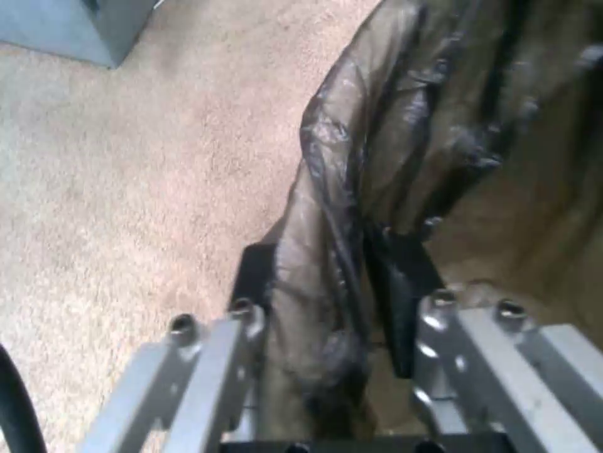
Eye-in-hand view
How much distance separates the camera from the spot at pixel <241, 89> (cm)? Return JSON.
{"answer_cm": 43.5}
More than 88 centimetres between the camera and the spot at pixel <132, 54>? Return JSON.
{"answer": false}
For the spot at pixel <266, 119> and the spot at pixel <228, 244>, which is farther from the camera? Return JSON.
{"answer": "spot at pixel <266, 119>"}
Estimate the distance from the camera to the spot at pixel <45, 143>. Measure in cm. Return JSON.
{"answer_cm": 41.7}
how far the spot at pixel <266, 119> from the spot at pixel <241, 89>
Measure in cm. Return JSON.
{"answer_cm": 5.6}
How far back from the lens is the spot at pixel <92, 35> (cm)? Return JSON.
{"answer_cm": 41.8}
